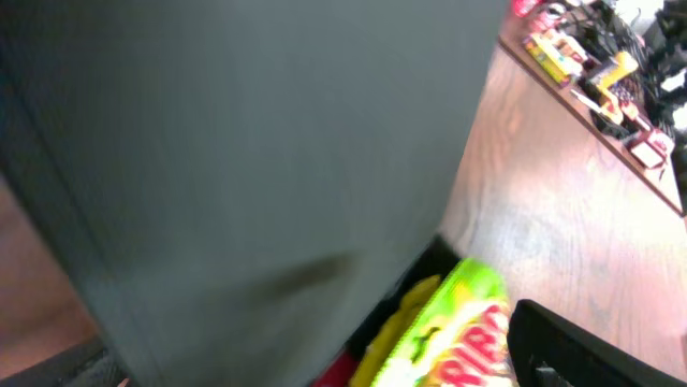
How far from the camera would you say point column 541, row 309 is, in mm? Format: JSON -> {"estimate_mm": 83}
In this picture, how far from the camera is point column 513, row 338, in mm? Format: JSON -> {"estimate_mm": 91}
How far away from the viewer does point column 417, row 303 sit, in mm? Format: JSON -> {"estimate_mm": 251}
